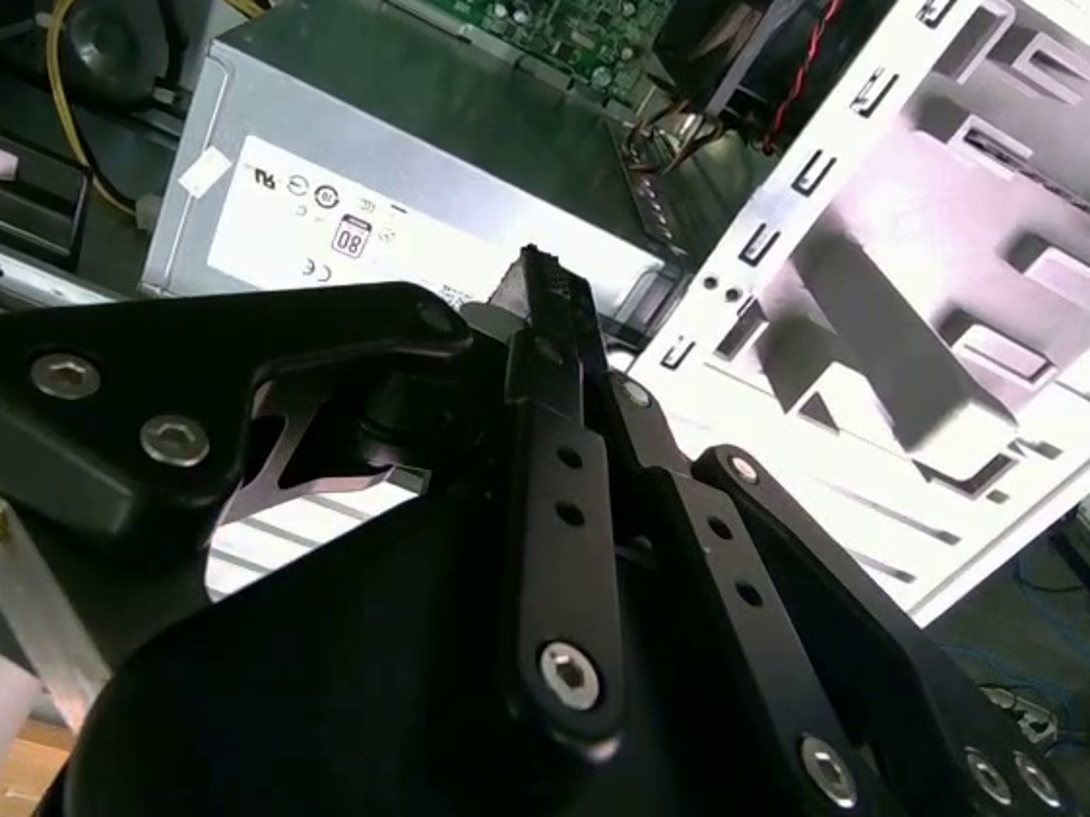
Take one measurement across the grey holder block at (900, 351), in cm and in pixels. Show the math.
True size ~ 3.0 cm
Endpoints: (868, 381), (929, 327)
Size in pixels = sqrt((929 - 868)**2 + (381 - 327)**2) = 81 px
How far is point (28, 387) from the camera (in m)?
0.072
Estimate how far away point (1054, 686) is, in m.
1.794
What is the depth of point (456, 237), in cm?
21.5
